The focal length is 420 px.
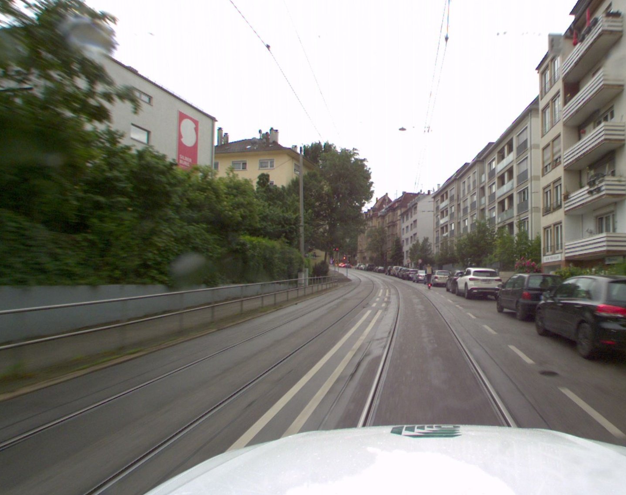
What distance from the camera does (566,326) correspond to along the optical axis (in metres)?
7.31

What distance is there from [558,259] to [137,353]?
23674 millimetres

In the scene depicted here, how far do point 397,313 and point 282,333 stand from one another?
472cm

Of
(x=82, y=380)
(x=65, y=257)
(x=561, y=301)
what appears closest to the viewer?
(x=82, y=380)

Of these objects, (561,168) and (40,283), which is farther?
(561,168)

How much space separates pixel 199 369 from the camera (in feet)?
23.6

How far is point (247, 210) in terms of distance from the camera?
66.6ft

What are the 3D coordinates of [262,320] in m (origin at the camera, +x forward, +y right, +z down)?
(13.26, -1.31, 2.16)

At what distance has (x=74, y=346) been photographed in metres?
9.35

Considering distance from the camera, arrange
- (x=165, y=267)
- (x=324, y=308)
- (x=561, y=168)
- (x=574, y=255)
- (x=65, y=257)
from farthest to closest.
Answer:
1. (x=561, y=168)
2. (x=574, y=255)
3. (x=324, y=308)
4. (x=165, y=267)
5. (x=65, y=257)

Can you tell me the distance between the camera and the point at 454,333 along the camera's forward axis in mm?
9013

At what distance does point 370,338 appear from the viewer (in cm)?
904

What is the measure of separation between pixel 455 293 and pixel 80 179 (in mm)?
18303

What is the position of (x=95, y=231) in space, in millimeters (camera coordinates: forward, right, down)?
(12400, -5169, -362)

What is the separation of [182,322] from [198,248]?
4.72 metres

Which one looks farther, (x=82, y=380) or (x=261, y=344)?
(x=261, y=344)

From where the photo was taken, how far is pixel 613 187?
58.8 ft

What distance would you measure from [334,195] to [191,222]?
146ft

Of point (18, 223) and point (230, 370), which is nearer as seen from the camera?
point (230, 370)

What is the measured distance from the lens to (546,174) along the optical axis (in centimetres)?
2600

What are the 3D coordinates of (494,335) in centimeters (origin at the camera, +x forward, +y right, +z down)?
(859, 396, 191)

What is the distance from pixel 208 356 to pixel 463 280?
16673 mm

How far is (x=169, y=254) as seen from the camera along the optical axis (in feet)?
49.8
